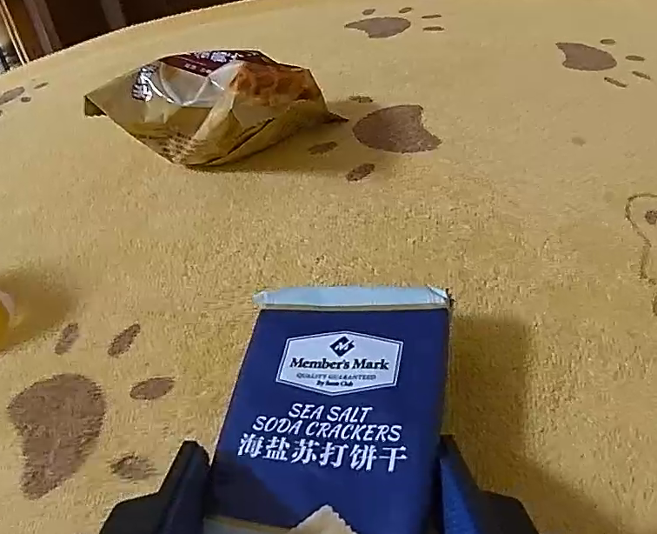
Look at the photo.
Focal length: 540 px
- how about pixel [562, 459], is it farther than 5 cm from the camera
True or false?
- true
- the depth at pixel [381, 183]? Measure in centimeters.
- 21.0 cm
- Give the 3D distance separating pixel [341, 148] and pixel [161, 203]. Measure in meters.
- 0.083 m
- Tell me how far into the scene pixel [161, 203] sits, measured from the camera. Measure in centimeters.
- 22.6 cm
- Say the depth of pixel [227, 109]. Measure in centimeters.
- 19.1 cm
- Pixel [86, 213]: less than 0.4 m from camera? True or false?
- true
